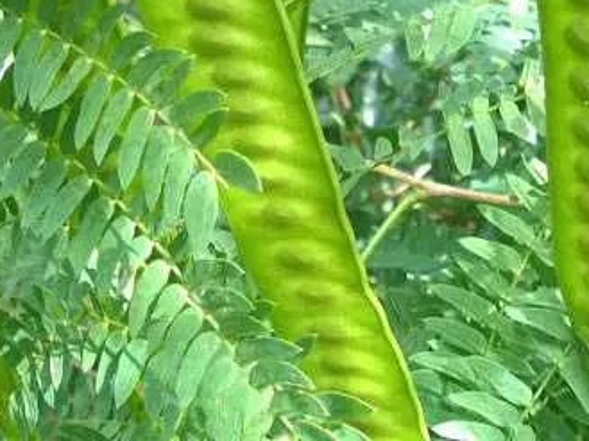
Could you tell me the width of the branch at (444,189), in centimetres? Close to 0.3 cm.
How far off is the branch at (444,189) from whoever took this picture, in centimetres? The branch at (444,189) sits about 50.0 cm away.
